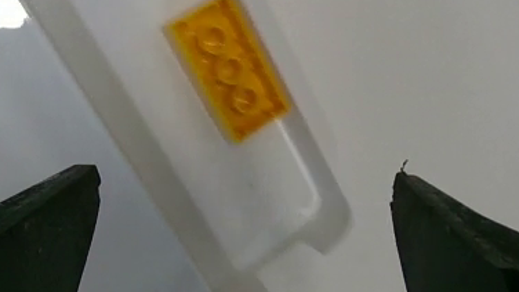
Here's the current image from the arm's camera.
The width across the yellow-orange brick works out to 3.6 centimeters.
In camera coordinates, the yellow-orange brick has a depth of 25.9 centimeters.
The 3D distance between the tray at (271, 193) and the yellow-orange brick at (228, 67) comes to 7.8 centimeters.
The estimated length of the yellow-orange brick is 6.5 centimeters.
